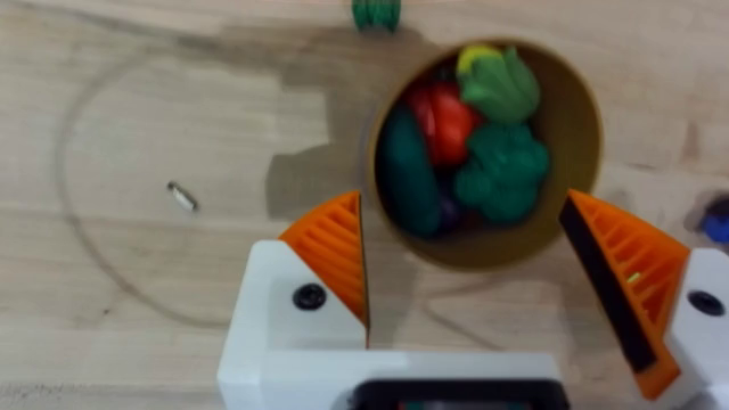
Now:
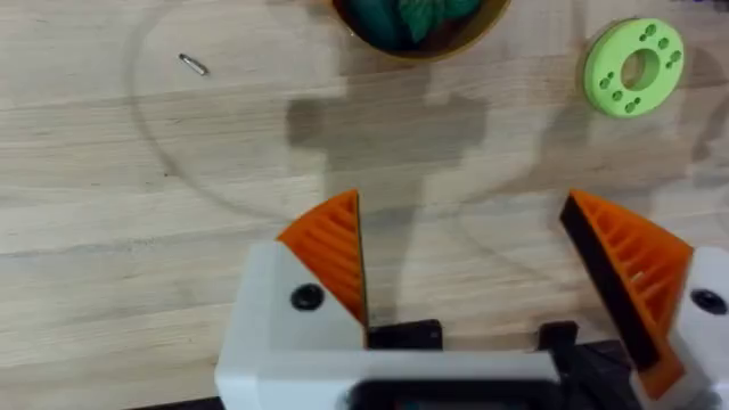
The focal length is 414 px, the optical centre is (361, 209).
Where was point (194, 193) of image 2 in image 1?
[136, 339]
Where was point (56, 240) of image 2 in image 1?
out of view
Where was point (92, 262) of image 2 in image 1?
out of view
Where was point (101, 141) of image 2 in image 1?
[35, 258]
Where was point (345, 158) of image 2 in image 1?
hidden
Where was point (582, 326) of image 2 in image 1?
out of view
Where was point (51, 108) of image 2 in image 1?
out of view
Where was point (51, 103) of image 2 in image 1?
out of view
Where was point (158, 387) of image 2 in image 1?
out of view
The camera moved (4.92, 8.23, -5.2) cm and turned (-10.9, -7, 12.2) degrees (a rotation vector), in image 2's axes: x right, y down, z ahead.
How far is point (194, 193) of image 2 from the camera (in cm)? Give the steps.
In image 1: (136, 339)
Lens distortion: small
Without the rotation = (136, 339) rotated by (10.9, 7, -12.2) degrees = (227, 287)
Shift in y = 287 - 193 = 94 px
Pixels from centre = 287 - 209 = 78 px
Depth = (focal length × move down - pixels from centre × move ahead) / shift = (414 × 8.23 - 78 × (-5.2)) / 94 = (3407.22 - (-405.6)) / 94 = 3812.82 / 94 = 40.6 cm
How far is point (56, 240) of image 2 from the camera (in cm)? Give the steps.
In image 1: out of view, so can't triangulate
Estimated depth ≈ 40.6 cm
